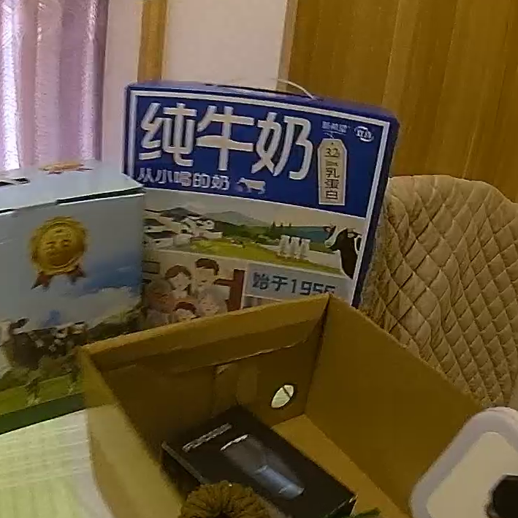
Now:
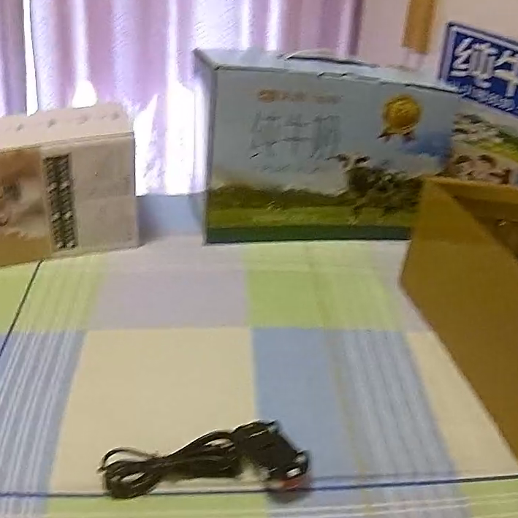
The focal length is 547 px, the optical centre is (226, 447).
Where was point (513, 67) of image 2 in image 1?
[223, 127]
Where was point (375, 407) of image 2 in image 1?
out of view
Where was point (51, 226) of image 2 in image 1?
out of view
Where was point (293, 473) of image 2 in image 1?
out of view
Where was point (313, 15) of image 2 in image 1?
[50, 96]
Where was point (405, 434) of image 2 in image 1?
out of view
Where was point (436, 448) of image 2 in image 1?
out of view
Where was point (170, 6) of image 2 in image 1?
out of view
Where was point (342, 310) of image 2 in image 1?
out of view
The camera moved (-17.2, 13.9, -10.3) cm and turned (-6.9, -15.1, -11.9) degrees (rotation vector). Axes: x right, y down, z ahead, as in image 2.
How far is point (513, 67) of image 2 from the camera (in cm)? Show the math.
Match in image 1: (223, 127)
Lens distortion: too large to triangulate
Depth ≈ 44.3 cm
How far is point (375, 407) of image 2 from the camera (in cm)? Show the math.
Match in image 1: out of view, so can't triangulate
Depth ≈ 42.3 cm
